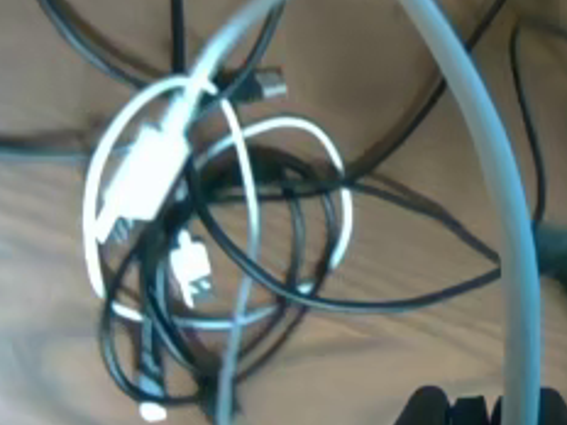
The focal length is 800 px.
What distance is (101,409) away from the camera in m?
0.374

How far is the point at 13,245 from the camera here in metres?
0.341

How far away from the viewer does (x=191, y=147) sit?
0.363 meters

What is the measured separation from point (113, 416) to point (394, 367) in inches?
5.93

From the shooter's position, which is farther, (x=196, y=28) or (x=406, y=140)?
(x=406, y=140)

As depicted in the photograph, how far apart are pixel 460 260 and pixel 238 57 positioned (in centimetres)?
18.0

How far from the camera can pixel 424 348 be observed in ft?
1.499

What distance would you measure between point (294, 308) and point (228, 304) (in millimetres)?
35

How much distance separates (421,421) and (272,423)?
346 mm

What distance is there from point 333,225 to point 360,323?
0.196ft

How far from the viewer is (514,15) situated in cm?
43.3

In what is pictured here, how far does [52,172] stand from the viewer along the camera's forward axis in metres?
0.340

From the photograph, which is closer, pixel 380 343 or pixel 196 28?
pixel 196 28

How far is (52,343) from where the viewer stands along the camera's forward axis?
0.357 m

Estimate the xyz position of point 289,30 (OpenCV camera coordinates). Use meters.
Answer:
(0.004, -0.084, 0.372)

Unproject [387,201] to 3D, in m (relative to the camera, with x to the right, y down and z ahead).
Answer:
(0.055, -0.006, 0.420)

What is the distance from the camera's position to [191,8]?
1.143 feet

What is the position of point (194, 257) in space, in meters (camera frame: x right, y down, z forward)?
(-0.037, 0.020, 0.377)

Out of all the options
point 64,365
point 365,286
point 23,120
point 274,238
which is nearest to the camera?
point 23,120

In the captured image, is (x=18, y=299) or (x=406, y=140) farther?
(x=406, y=140)

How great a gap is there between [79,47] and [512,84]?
0.236 meters

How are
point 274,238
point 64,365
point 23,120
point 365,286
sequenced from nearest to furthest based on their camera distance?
point 23,120 → point 64,365 → point 274,238 → point 365,286

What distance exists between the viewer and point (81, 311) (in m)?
0.360
